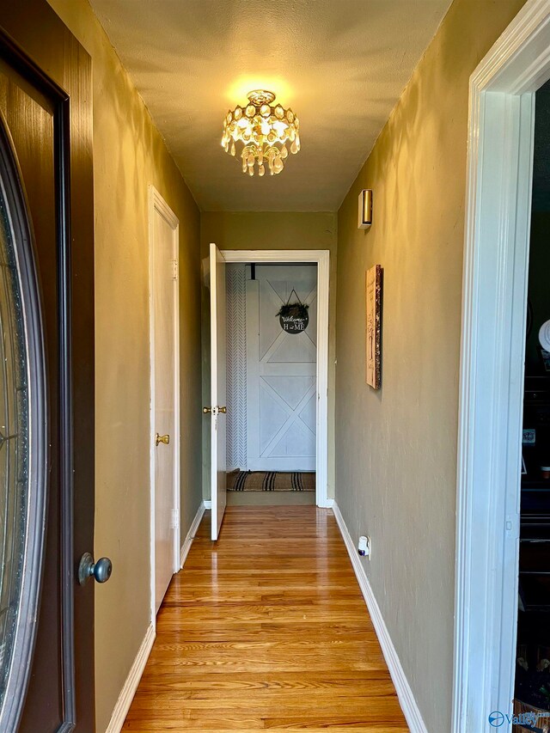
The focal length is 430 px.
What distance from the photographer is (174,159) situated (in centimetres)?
248

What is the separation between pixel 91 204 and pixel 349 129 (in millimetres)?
1661

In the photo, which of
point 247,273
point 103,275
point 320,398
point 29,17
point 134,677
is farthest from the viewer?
point 247,273

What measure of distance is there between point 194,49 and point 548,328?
69.8 inches

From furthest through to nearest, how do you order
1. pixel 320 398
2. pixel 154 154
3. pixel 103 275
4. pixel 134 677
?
1. pixel 320 398
2. pixel 154 154
3. pixel 134 677
4. pixel 103 275

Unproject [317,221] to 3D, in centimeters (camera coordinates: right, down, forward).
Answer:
(35, -119, 353)

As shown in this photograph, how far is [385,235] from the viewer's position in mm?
2043

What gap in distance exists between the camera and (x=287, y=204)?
3309 mm

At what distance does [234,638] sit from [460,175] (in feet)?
6.99

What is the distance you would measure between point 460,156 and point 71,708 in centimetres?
155

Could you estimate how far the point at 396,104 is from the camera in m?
1.86

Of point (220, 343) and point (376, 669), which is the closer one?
point (376, 669)

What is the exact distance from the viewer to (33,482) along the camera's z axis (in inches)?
27.2

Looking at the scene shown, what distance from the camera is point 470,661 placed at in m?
1.15

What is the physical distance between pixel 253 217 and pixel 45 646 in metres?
3.28

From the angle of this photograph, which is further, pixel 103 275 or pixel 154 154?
pixel 154 154

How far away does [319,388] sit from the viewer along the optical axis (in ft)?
12.0

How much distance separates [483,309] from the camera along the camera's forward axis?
43.5 inches

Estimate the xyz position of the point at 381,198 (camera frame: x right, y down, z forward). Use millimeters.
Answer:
(527, -837, 2146)

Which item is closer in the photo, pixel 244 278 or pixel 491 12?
pixel 491 12

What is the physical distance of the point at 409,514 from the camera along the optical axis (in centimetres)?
166

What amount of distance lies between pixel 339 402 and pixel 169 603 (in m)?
1.86

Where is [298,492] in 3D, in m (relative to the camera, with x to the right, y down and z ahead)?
(0.22, 1.19, 4.08)
